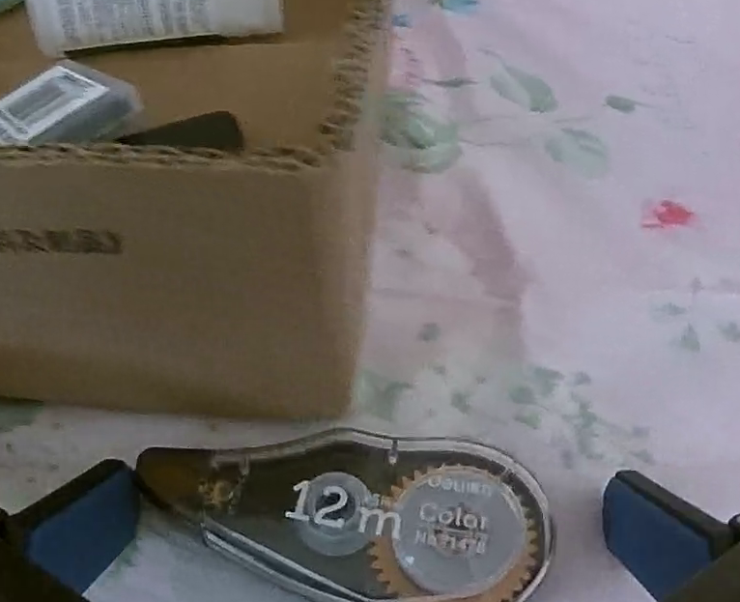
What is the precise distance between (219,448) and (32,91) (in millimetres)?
117

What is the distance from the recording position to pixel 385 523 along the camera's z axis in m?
0.14

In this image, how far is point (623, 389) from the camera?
0.547 ft

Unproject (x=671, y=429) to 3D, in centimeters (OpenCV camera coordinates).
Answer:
(7.2, 3.1, 16.0)

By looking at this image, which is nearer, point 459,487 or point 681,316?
point 459,487

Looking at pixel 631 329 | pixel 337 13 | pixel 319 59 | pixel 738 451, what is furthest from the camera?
pixel 337 13

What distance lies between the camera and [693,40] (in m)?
0.27

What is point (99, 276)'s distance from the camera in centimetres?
11.4

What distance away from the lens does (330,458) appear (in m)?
0.14

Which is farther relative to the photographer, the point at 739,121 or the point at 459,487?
the point at 739,121

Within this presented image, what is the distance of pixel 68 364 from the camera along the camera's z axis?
0.451ft

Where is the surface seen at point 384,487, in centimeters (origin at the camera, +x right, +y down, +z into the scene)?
(0.3, 3.7, 14.1)

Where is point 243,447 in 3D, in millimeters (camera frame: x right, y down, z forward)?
(-27, 31, 150)

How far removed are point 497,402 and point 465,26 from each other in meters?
0.16

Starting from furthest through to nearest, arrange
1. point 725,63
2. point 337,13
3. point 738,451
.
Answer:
point 725,63, point 337,13, point 738,451

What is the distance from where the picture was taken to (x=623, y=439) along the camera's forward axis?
0.520 ft

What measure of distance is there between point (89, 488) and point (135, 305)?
0.108 ft

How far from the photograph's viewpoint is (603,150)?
0.723ft

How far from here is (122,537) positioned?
0.415 feet

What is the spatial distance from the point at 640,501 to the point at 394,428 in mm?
60

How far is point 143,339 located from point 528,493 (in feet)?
0.27

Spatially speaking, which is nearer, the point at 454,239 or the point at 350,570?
the point at 350,570
